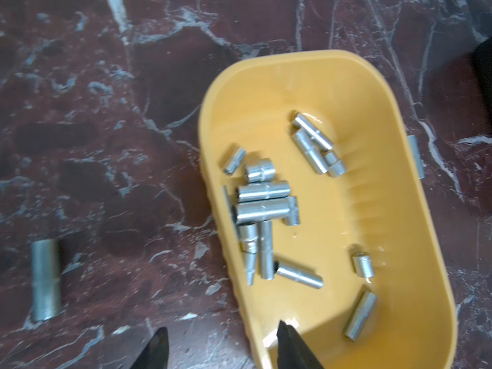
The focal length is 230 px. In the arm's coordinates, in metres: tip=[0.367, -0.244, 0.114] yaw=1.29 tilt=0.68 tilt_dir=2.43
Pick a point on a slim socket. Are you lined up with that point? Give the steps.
Slim socket: pixel (311, 153)
Going straight down, the gripper lands at: (186, 288)
Gap right in the image ≈ 0.114 m
Gap up in the image ≈ 0.112 m
Image right, in the arm's axes = (cos(yaw), sin(yaw)) = (cos(1.29), sin(1.29)) = (0.277, 0.961)
Image up, in the arm's axes = (-sin(yaw), cos(yaw)) = (-0.961, 0.277)
Move = gap right * image right + gap up * image up = 0.114 * (0.277, 0.961) + 0.112 * (-0.961, 0.277) = (-0.076, 0.141) m
Goal = tip + move = (0.367, -0.244) + (-0.076, 0.141) = (0.291, -0.103) m
Length of the move = sqrt((-0.076)^2 + 0.141^2) = 0.160 m
Lined up (within 0.02 m)? 0.160 >= 0.02, so no
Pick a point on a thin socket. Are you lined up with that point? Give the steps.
Thin socket: pixel (366, 304)
Going straight down, the gripper lands at: (186, 288)
Gap right in the image ≈ 0.171 m
Gap up in the image ≈ -0.023 m
Image right, in the arm's axes = (cos(yaw), sin(yaw)) = (cos(1.29), sin(1.29)) = (0.277, 0.961)
Image up, in the arm's axes = (-sin(yaw), cos(yaw)) = (-0.961, 0.277)
Move = gap right * image right + gap up * image up = 0.171 * (0.277, 0.961) + (-0.023) * (-0.961, 0.277) = (0.069, 0.158) m
Goal = tip + move = (0.367, -0.244) + (0.069, 0.158) = (0.436, -0.086) m
Length of the move = sqrt(0.069^2 + 0.158^2) = 0.172 m
Lined up (within 0.02 m)? 0.172 >= 0.02, so no
